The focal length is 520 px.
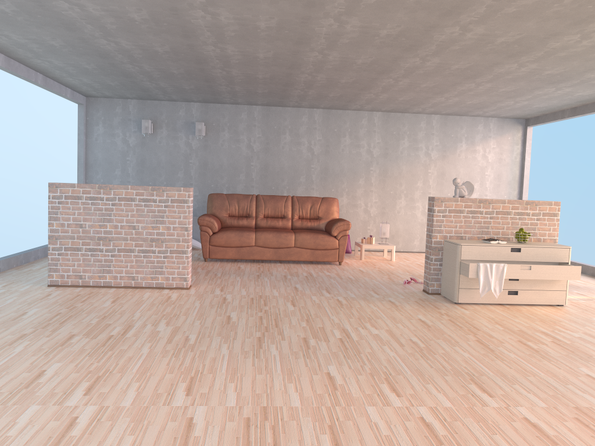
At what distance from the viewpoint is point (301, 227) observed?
7.92 m

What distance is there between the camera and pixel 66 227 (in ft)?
17.1

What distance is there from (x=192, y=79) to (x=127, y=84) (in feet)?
3.87

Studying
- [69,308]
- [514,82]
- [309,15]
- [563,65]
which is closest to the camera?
[309,15]

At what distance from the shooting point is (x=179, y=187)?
17.3ft

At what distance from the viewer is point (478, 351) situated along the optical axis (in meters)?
3.65

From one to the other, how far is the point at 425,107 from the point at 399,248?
98.8 inches

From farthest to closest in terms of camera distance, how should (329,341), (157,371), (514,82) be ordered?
(514,82) → (329,341) → (157,371)

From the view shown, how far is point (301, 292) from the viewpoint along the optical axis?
214 inches

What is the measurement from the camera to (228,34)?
4.70 meters

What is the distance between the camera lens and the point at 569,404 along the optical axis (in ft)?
9.09

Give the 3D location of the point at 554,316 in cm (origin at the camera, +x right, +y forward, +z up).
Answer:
(238, 477, -87)

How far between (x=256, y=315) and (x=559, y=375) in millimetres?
2316

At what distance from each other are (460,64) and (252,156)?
4.31m

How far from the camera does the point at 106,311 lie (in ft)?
14.2

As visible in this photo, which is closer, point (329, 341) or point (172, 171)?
point (329, 341)

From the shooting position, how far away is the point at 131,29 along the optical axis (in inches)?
183

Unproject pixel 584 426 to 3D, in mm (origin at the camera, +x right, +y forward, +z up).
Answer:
(1399, 2509, -992)

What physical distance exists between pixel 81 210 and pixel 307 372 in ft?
10.7

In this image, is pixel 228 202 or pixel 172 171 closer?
pixel 228 202

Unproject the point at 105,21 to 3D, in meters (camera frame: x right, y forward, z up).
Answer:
(-1.66, 4.45, 1.74)

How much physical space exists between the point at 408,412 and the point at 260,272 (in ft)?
13.5

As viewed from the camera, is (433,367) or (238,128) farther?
(238,128)
